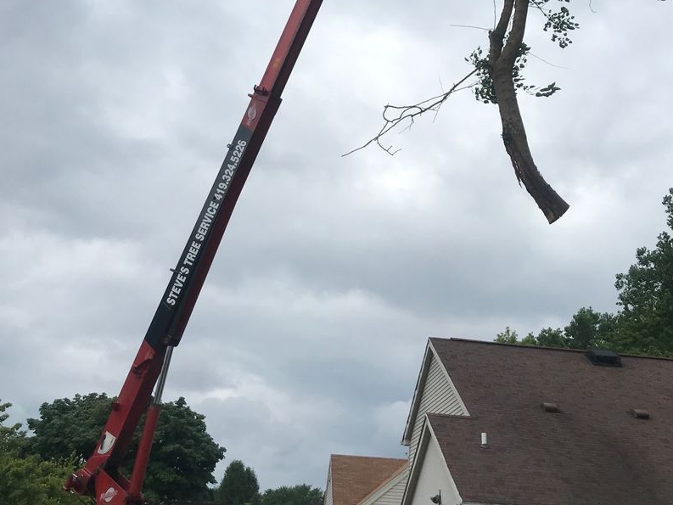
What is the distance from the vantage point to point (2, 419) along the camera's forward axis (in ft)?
77.7

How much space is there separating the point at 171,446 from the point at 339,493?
8080mm

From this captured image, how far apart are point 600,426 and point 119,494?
33.0ft

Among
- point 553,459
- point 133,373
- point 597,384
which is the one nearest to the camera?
point 133,373

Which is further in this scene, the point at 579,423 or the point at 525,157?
the point at 579,423

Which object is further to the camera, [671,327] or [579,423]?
[671,327]

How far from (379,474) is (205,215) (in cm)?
3287

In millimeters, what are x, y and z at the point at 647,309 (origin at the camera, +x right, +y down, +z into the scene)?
(13939, 2546, 41532)

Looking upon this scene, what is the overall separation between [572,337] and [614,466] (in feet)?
108

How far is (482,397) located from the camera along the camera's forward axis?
19235 millimetres

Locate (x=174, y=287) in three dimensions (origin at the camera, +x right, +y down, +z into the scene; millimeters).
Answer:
(-2351, 506, 13698)

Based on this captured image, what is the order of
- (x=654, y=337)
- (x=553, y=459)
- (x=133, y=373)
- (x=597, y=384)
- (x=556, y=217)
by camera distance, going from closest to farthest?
1. (x=556, y=217)
2. (x=133, y=373)
3. (x=553, y=459)
4. (x=597, y=384)
5. (x=654, y=337)

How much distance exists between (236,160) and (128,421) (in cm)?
408

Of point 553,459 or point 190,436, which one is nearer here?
point 553,459

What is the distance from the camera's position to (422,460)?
19.7 m

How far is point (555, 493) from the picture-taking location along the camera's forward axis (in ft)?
52.7

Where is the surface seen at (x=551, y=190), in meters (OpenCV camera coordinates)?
(2.13, -0.61, 9.23)

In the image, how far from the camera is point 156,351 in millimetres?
13519

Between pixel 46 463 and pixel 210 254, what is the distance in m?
15.8

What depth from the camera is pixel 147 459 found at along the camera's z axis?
1285 centimetres

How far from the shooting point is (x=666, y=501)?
16.3 m

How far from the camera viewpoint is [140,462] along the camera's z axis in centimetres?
1311

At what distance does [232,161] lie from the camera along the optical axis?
13910mm
